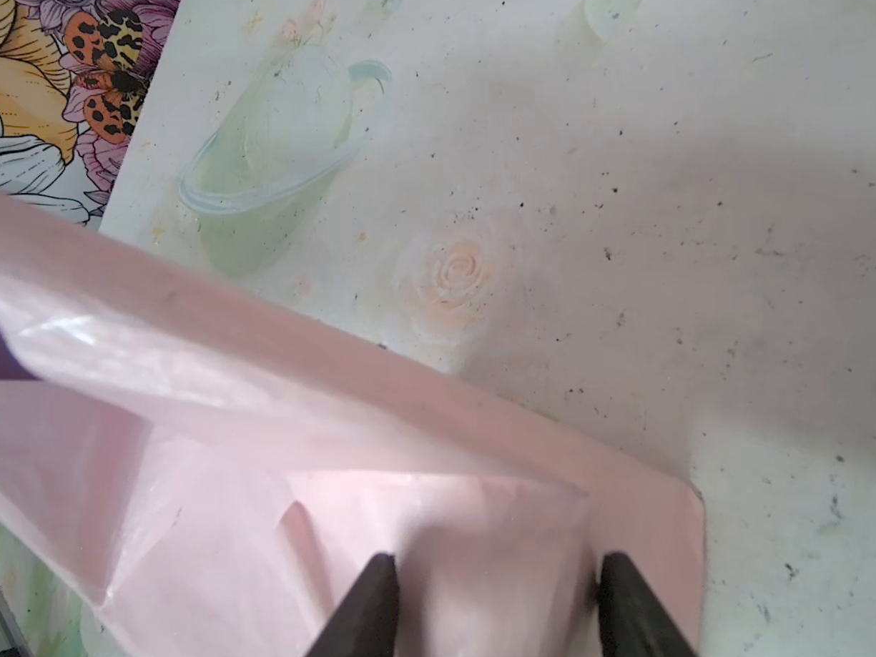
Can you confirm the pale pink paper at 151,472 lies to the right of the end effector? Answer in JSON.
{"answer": false}

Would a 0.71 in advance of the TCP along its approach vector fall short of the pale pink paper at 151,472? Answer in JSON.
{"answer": true}

